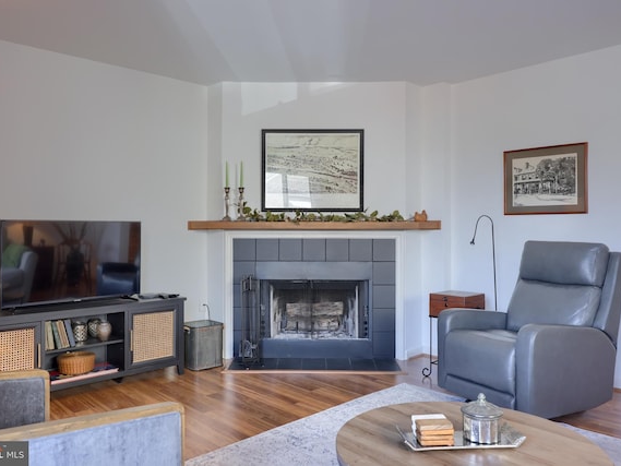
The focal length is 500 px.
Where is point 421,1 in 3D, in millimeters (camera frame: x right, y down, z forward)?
(656, -1365, 2966)

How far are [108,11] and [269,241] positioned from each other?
2.17m

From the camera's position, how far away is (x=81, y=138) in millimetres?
3941

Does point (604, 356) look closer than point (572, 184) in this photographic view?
Yes

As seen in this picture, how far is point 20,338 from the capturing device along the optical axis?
3.16 metres

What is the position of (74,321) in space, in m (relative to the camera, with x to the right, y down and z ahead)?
(-1.73, 0.65, 3.65)

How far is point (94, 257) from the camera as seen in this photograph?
368cm

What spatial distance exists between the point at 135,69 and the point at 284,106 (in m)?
1.31

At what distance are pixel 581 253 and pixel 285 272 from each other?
229 centimetres

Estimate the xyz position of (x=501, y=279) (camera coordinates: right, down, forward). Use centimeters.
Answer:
(167, 41, 440)

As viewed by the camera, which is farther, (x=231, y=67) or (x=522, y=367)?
(x=231, y=67)

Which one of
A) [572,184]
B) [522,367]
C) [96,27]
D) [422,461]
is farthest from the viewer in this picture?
[572,184]

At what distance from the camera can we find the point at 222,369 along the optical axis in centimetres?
413

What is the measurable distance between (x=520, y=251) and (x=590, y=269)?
43.8 inches

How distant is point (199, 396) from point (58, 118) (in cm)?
235

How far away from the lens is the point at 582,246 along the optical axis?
328 cm

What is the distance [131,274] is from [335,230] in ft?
5.67

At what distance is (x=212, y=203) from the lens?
4.72 metres

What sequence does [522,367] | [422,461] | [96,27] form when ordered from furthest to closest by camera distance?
1. [96,27]
2. [522,367]
3. [422,461]

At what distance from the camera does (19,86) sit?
142 inches

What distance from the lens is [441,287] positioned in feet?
15.3

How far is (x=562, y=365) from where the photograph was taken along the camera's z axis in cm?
280

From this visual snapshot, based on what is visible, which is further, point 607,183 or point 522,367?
point 607,183
